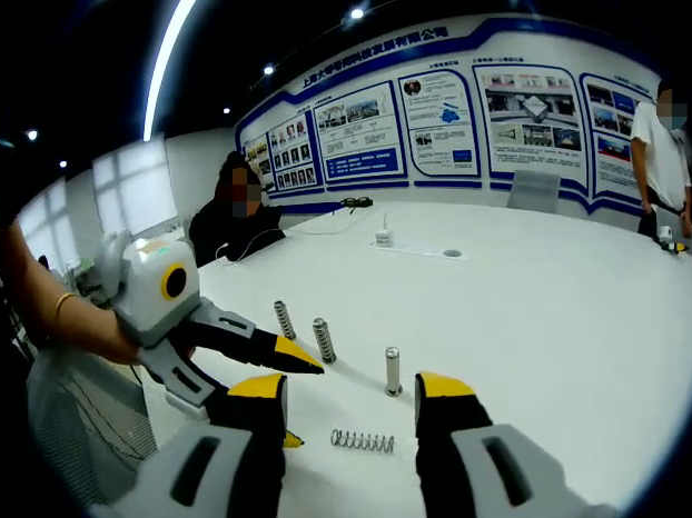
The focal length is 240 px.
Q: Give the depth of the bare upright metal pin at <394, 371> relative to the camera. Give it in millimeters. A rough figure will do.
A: 183
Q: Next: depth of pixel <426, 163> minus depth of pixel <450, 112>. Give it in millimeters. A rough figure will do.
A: 396
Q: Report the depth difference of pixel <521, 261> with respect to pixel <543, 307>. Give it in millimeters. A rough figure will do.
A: 138
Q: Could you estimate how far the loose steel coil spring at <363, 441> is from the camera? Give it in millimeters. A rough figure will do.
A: 152
